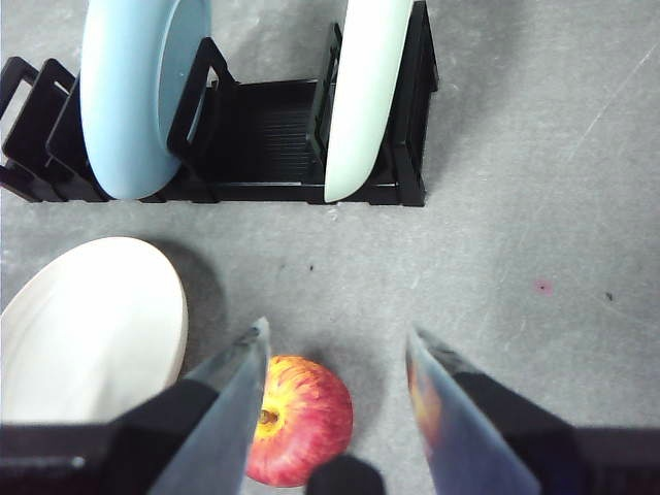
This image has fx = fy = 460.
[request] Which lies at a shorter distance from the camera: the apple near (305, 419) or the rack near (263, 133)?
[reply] The apple is nearer.
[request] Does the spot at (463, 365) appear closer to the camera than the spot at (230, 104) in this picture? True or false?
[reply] True
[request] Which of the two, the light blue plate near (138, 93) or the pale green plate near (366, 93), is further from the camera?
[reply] It's the light blue plate.
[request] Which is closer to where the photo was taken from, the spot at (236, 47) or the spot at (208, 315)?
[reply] The spot at (208, 315) is closer to the camera.
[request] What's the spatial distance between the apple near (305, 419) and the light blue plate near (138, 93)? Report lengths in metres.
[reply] roughly 0.209 metres
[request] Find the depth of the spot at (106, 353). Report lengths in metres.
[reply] I'd estimate 0.374 metres.
